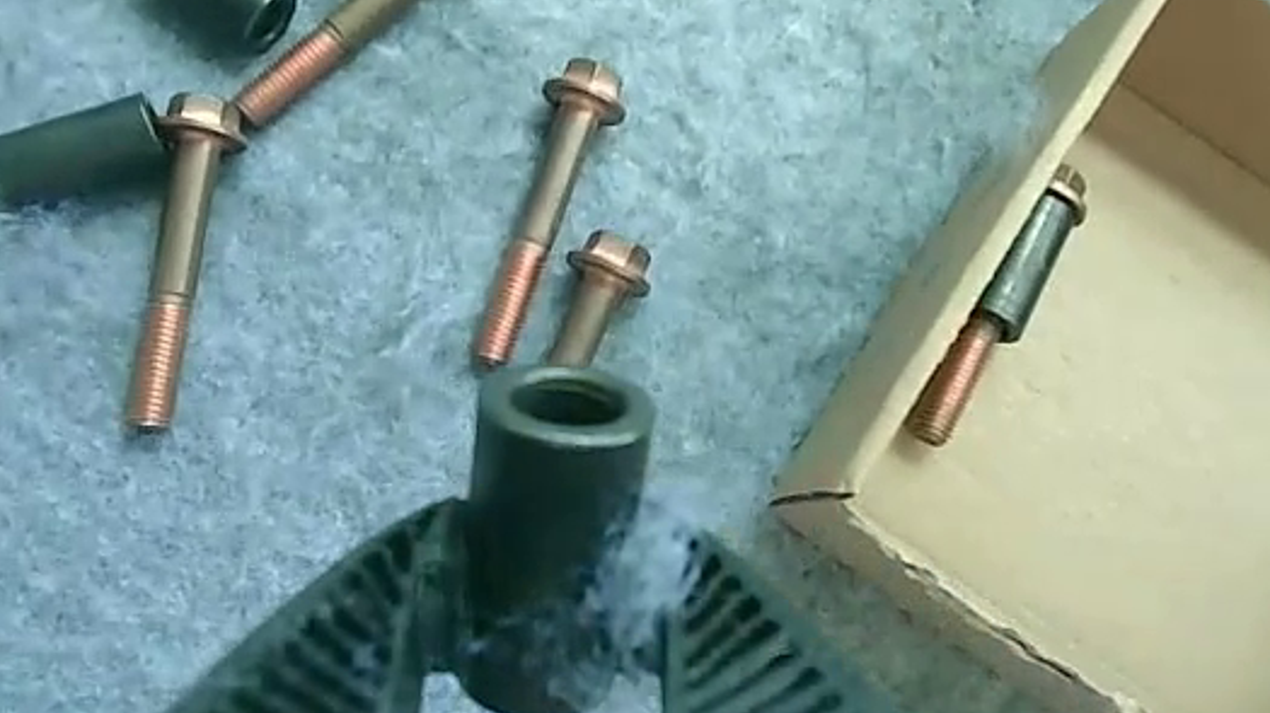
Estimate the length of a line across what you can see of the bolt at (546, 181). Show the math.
True span ≈ 7.0 cm
Edge pixels: (474, 338), (601, 64)
Apparent span = √((601 − 474)² + (338 − 64)²) = 302 px
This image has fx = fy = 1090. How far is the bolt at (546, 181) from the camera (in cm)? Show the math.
Depth = focal length × true span ÷ apparent span = 1090 × 7.0 ÷ 302 = 25.3 cm
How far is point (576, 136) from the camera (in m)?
0.255
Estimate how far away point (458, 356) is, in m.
0.250
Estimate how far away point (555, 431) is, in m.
0.104
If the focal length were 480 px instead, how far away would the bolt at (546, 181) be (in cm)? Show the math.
Depth = focal length × true span ÷ apparent span = 480 × 7.0 ÷ 302 = 11.1 cm
